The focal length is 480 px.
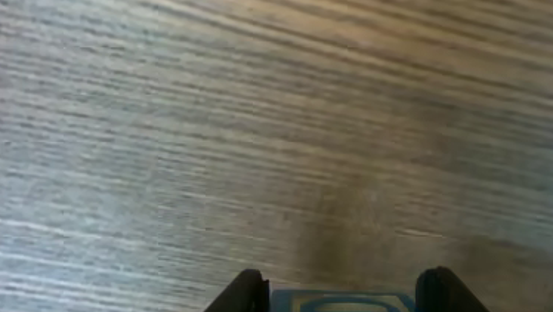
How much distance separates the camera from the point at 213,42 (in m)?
0.108

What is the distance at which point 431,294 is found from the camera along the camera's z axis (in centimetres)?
8.9

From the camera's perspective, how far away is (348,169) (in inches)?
4.46

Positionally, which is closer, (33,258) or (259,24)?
(259,24)

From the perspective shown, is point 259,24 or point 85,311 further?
point 85,311

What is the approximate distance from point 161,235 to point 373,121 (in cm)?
5.8

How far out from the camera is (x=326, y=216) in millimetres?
117

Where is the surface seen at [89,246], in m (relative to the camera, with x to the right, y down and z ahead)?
(-0.044, 0.021, 0.125)

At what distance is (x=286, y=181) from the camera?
11.5cm

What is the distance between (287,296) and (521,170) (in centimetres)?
6.2

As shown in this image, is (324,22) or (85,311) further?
(85,311)

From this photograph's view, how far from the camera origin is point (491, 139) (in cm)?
10.8

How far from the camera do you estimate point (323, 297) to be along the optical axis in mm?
97

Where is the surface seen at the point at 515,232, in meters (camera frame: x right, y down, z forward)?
(0.059, 0.019, 0.114)

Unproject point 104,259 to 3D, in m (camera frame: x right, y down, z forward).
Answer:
(-0.041, 0.025, 0.125)

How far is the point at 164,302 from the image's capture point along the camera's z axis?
5.00 inches

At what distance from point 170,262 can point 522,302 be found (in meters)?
0.090

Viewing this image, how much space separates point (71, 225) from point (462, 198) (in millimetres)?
94

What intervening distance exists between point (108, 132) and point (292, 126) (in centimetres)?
4.2

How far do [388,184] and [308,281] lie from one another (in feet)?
0.105

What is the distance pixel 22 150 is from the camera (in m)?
0.120
